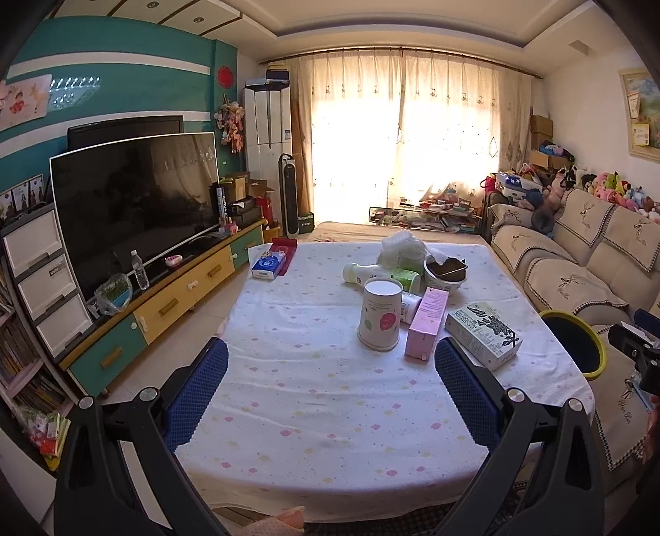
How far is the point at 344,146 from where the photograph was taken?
2.72m

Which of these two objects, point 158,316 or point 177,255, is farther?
point 177,255

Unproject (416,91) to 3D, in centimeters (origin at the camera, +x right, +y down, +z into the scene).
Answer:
(99.6, -201.4, 218.1)

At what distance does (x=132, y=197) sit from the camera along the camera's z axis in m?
1.21

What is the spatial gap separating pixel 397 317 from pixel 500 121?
10.158ft

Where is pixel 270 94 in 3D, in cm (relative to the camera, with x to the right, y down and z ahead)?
(-59.5, -187.5, 215.8)

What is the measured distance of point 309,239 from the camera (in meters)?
2.36

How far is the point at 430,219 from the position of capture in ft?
8.38

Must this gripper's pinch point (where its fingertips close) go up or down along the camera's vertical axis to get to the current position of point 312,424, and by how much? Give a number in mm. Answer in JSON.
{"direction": "down", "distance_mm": 131}

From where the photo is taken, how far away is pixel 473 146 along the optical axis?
2291 millimetres

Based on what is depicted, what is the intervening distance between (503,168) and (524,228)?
118.3cm

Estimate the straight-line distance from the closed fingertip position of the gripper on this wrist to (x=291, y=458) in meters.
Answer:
0.17

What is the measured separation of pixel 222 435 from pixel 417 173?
3.00 metres

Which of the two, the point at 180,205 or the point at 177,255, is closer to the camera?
the point at 177,255

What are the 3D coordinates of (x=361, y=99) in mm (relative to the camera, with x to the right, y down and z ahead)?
(387, -1964, 2399)

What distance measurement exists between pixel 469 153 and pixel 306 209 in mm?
2072

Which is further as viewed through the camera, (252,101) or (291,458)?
(252,101)

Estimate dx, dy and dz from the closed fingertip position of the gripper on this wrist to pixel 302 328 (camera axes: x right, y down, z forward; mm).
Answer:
(-39, 54, 259)

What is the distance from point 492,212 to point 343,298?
233.2 centimetres

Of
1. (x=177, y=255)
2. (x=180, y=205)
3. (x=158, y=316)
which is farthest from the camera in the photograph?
(x=180, y=205)

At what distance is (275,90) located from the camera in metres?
2.16

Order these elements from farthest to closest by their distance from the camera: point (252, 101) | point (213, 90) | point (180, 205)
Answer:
point (252, 101), point (213, 90), point (180, 205)

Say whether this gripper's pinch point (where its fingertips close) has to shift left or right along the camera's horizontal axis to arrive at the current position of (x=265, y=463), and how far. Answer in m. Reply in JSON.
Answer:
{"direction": "left", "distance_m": 0.062}

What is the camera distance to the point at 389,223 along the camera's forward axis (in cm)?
267.8

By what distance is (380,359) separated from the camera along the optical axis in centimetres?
32.5

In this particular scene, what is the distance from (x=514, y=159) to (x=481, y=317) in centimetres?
299.9

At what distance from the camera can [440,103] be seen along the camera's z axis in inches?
85.43
